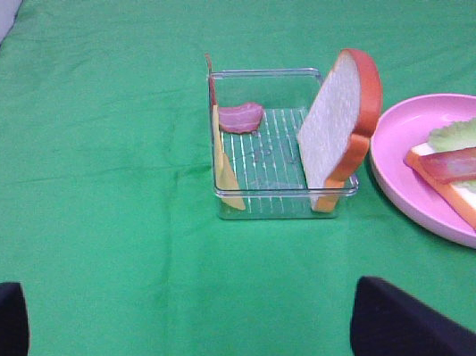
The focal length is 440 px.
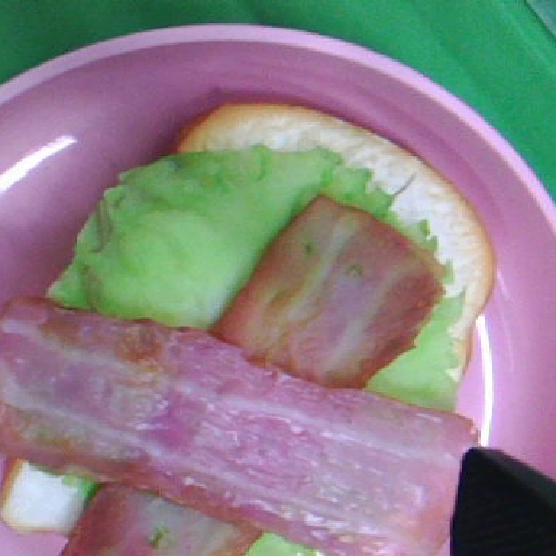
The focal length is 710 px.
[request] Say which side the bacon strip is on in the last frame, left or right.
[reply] Left
